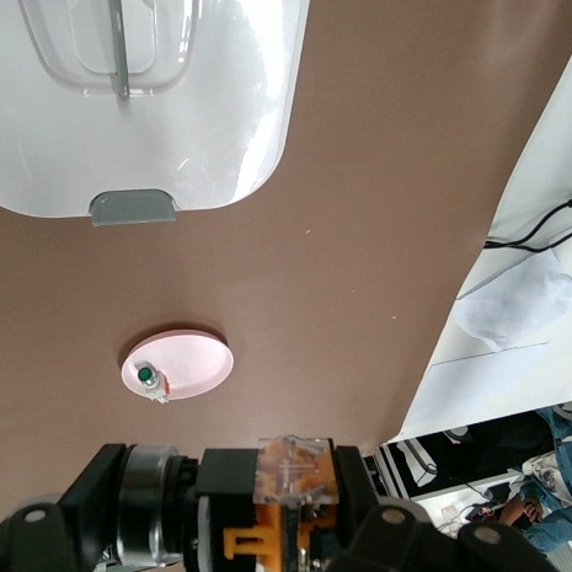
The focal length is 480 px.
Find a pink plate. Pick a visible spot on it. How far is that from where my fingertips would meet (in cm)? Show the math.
Where the fingertips would meet: pixel (229, 480), depth ≈ 16.4 cm
Pink plate: pixel (191, 357), depth ≈ 79.5 cm
Forward = object depth - fingertip depth = 79.5 - 16.4 = 63.1 cm
Right of the fingertips ≈ -10.4 cm
Down from the fingertips ≈ 3.2 cm
Distance = sqrt(forward^2 + right^2 + down^2) = sqrt(63.1^2 + (-10.4)^2 + 3.2^2) = 64.0 cm
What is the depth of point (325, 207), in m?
0.624
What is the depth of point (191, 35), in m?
0.292
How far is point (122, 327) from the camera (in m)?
0.714
